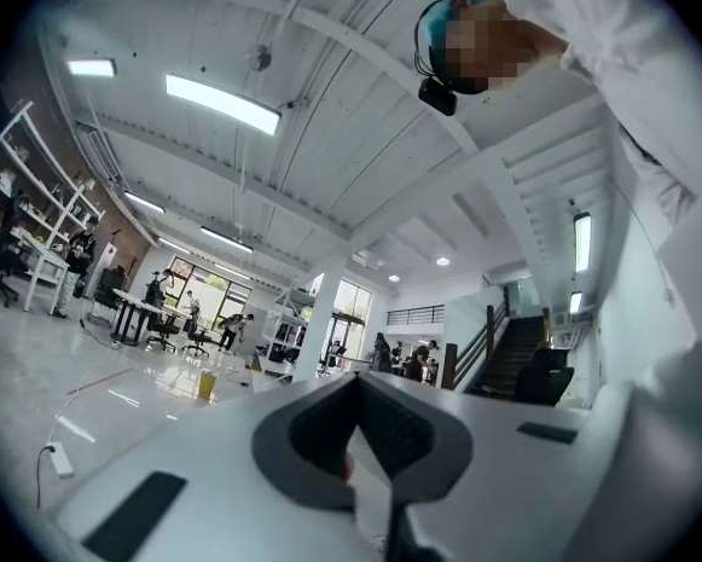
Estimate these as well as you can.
From the camera, pixel (x=410, y=320) is more distant than pixel (x=277, y=157) by 14.3 feet.
In this photo, of pixel (x=473, y=320) and pixel (x=328, y=191), the one closer to the camera is pixel (x=328, y=191).
Between pixel (x=460, y=142) and pixel (x=232, y=255), the one lying at greater depth is pixel (x=232, y=255).
The estimated depth of pixel (x=328, y=190) from the camera is 7.0 feet.
